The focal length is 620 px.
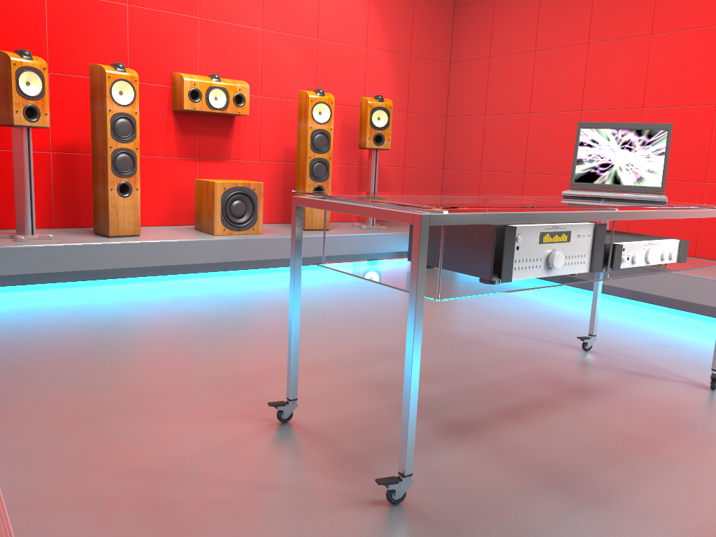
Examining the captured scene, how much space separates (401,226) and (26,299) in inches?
119

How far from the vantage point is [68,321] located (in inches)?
112

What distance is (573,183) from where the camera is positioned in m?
2.43

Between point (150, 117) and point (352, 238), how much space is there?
1.67m

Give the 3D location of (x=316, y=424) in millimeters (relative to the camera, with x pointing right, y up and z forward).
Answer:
(-124, -467, 1852)

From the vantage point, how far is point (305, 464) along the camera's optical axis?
1606mm

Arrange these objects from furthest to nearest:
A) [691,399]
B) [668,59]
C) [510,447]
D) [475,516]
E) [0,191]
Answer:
[668,59]
[0,191]
[691,399]
[510,447]
[475,516]

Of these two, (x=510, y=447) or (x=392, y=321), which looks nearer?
(x=510, y=447)

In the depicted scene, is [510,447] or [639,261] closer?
[510,447]

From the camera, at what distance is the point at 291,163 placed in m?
5.09

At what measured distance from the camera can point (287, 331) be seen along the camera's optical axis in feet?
9.34

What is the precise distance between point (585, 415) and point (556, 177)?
3369 mm

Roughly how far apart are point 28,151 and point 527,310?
2974mm

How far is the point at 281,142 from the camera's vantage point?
197 inches

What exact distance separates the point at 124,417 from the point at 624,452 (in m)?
1.45

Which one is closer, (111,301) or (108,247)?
(111,301)

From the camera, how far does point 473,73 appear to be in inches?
224

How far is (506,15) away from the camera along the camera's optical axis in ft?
17.5

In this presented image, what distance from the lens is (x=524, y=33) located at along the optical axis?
520 cm

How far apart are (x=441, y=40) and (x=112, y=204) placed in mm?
3513

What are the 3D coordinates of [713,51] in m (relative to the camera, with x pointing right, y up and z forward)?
(2.30, 1.40, 4.01)

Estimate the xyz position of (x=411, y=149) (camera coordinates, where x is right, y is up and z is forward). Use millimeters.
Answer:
(501, 1117, 5810)

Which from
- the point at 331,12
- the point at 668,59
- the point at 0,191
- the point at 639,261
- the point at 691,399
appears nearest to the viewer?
the point at 639,261
